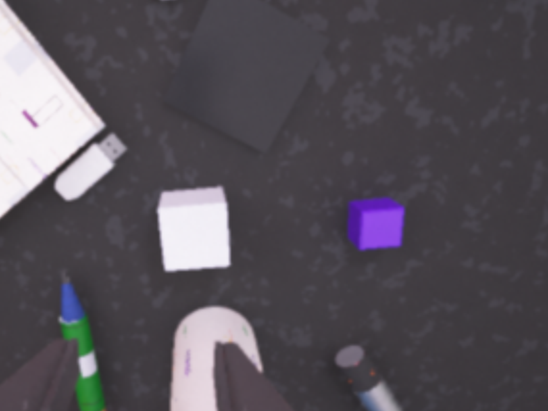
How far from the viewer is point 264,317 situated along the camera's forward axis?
30.2 cm

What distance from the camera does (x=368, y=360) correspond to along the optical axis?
12.00 inches

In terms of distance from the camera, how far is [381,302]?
12.34 inches

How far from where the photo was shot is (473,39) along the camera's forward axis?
279 millimetres
